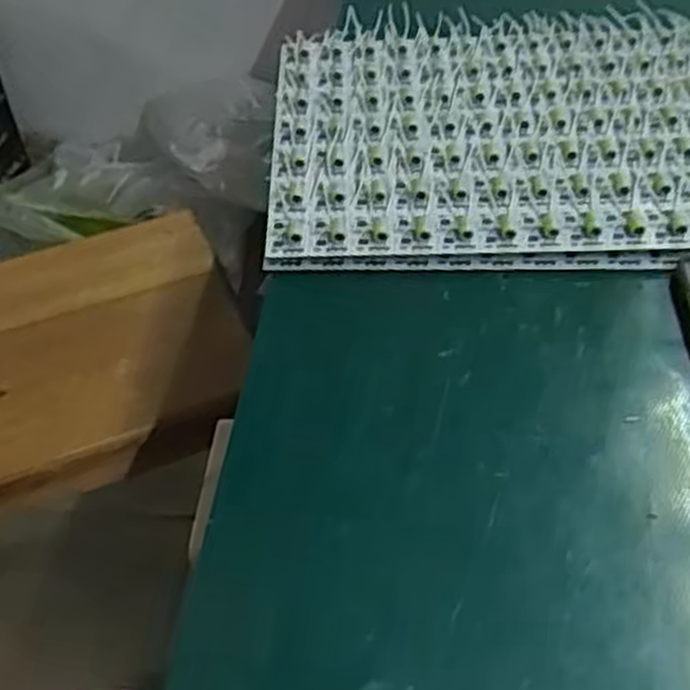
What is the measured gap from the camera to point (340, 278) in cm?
47.5

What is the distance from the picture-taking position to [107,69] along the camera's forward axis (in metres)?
1.48

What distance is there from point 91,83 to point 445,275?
1.21 m

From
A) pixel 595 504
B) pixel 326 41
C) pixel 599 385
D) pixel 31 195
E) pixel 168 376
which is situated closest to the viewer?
pixel 595 504

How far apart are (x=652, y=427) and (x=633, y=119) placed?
0.23 metres

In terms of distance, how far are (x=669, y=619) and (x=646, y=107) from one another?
1.108ft

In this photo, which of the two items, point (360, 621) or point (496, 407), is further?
point (496, 407)

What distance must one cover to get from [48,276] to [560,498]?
590 millimetres

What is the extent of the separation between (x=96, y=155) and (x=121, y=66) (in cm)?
19.2

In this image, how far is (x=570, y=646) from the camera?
32.4 centimetres

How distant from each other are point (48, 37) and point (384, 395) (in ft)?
4.11

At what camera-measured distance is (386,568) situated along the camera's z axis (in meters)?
0.35

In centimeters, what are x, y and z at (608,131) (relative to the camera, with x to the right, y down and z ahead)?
(15.5, -12.5, 53.2)

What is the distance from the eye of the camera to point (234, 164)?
1348 mm

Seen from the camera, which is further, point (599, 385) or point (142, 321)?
point (142, 321)

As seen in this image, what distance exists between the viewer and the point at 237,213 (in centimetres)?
149.8

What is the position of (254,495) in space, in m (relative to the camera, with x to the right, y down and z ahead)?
(-0.038, 0.063, 0.369)

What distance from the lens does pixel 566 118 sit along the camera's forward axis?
1.779 ft

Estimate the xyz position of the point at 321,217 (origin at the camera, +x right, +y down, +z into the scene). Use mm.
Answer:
(-13, -69, 488)

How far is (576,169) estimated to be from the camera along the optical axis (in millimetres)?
509

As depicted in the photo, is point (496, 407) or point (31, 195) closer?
point (496, 407)

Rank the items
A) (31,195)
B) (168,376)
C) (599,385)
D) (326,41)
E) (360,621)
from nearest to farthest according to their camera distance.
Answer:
(360,621) < (599,385) < (326,41) < (168,376) < (31,195)

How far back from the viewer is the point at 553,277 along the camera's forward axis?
0.47m
